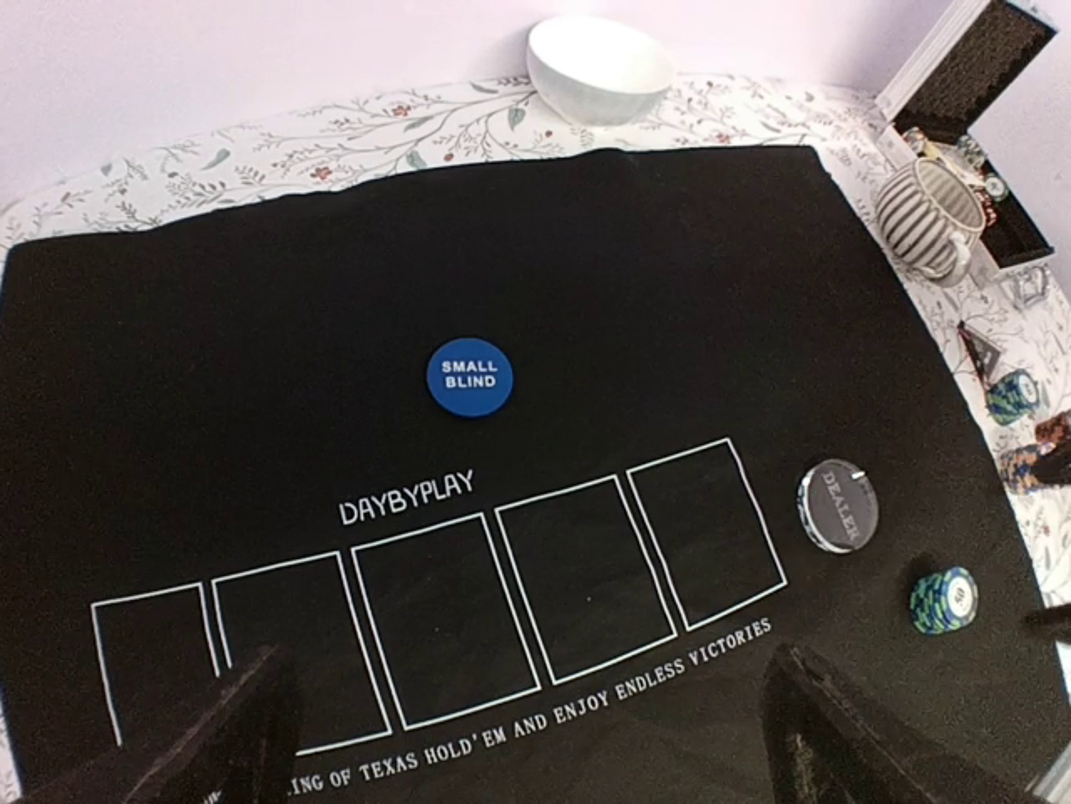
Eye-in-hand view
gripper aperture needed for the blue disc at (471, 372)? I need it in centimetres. Approx. 4.8 cm.
